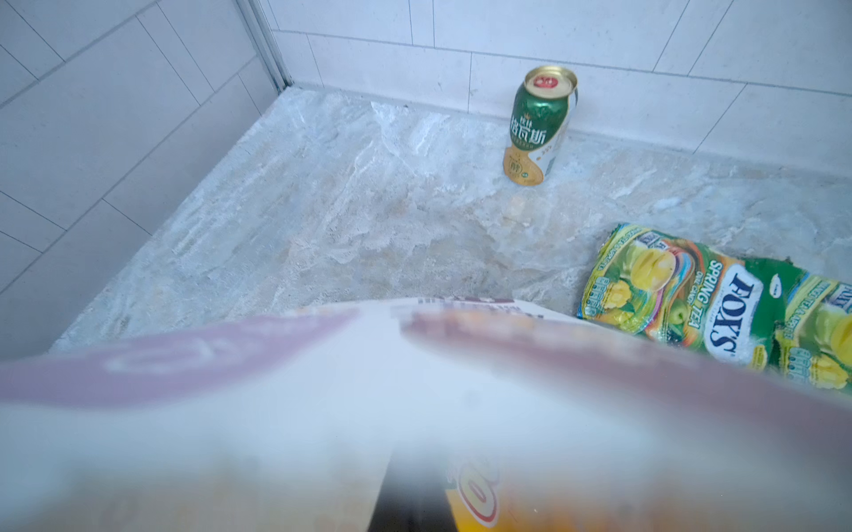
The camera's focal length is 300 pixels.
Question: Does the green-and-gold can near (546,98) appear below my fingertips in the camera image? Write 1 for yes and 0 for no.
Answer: 0.

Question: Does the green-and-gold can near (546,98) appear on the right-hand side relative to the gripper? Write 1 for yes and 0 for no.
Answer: 1

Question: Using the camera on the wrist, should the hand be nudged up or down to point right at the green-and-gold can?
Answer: Up.

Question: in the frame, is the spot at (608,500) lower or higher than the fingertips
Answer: Lower.

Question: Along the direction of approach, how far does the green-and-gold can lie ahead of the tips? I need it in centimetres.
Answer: 29.8 centimeters.

